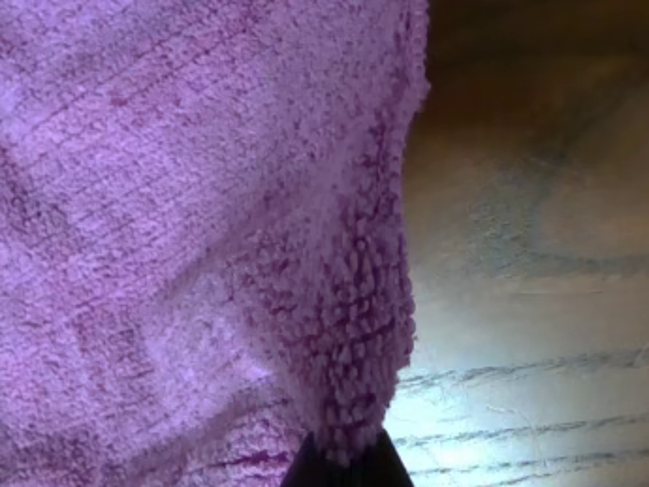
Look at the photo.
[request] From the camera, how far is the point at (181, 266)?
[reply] Approximately 16.9 centimeters.
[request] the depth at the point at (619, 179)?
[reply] Its depth is about 14.2 centimeters.
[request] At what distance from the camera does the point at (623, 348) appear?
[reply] Close to 15.0 centimeters.
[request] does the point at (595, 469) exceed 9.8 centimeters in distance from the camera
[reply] yep
